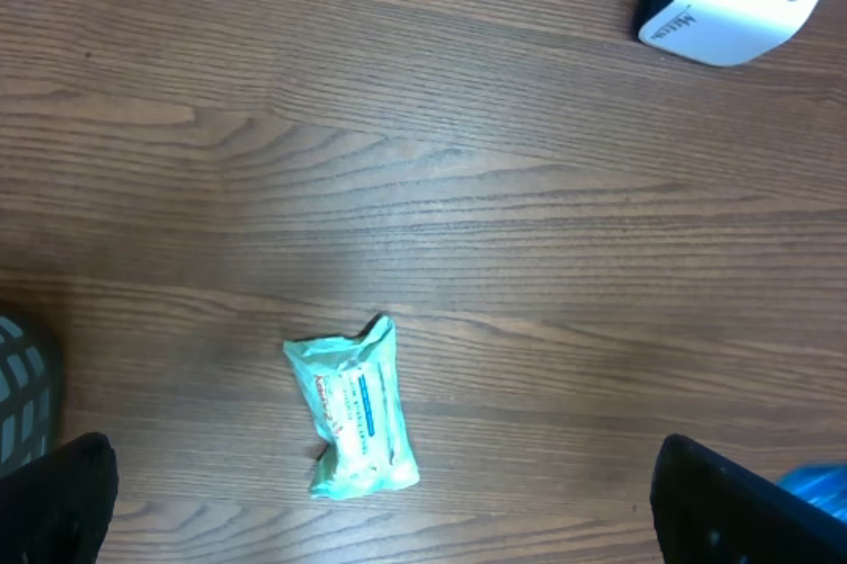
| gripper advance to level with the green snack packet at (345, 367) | 21.8 centimeters |
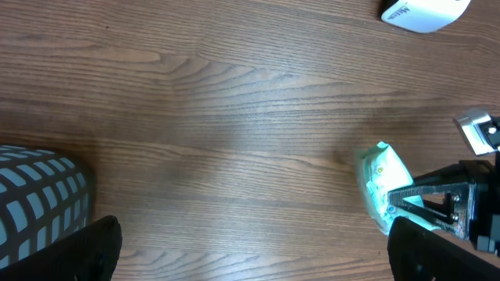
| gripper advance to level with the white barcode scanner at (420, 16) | 31.1 centimeters |
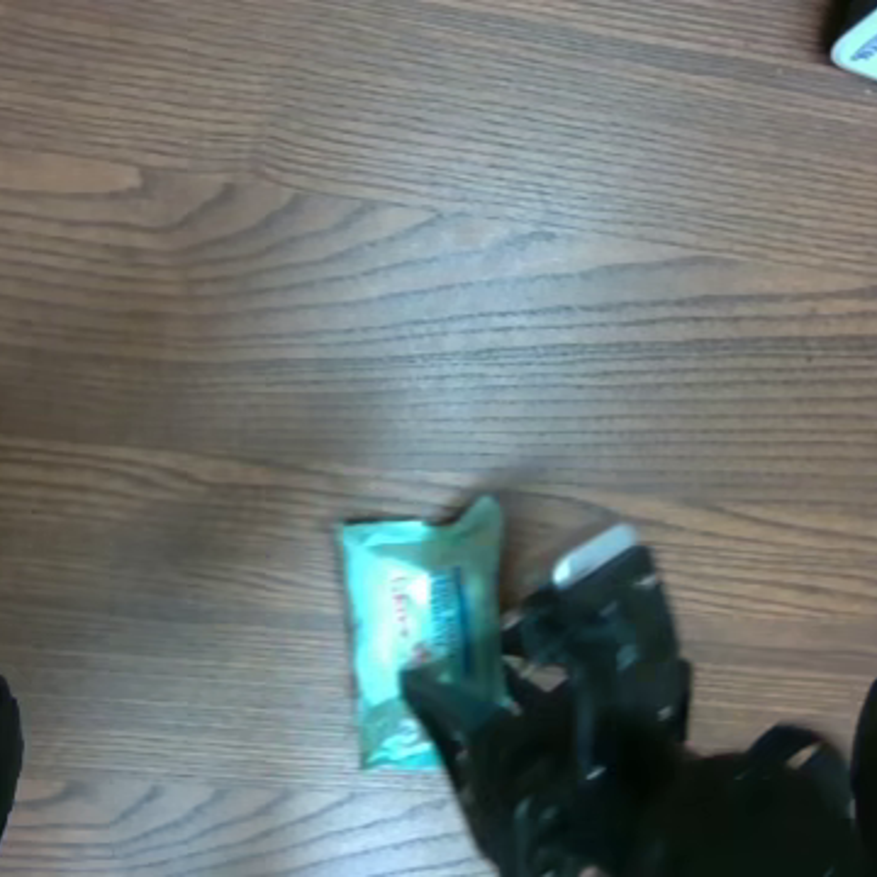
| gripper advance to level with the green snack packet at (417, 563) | 22.4 centimeters |
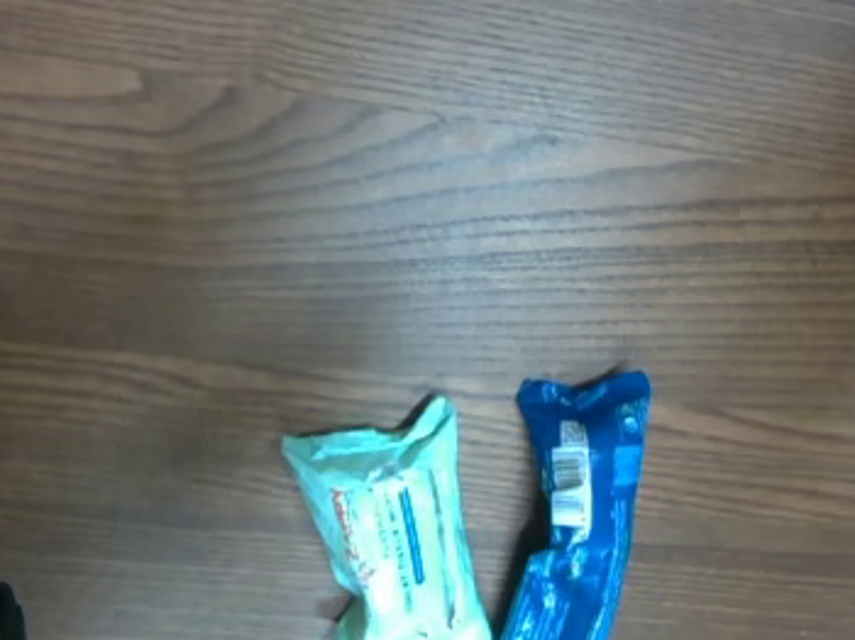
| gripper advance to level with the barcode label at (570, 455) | 23.2 centimeters |
